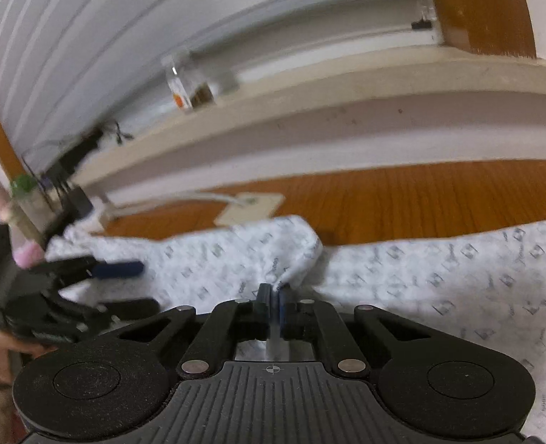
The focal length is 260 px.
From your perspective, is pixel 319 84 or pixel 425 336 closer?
pixel 425 336

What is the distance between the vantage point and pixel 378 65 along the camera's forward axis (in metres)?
0.166

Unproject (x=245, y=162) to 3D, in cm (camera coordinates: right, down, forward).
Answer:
(-3.3, -7.1, 31.5)

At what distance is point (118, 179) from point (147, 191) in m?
0.072

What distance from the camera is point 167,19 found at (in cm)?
26.3

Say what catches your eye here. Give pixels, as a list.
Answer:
- patterned white garment (297, 251)

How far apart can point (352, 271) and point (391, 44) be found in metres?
0.252

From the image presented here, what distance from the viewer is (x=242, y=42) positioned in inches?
11.30

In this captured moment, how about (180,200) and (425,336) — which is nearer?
(425,336)

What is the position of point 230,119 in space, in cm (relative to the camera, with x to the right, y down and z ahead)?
(-3.9, -9.5, 23.4)

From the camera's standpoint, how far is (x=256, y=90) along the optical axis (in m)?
0.231

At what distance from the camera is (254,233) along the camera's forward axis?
7.56 inches

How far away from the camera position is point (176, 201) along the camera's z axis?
0.363 meters

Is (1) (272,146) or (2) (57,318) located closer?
(2) (57,318)

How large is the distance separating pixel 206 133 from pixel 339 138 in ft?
0.437

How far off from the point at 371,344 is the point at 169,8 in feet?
1.333

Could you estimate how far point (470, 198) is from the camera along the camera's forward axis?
0.563 ft

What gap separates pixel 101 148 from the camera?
41.6 cm
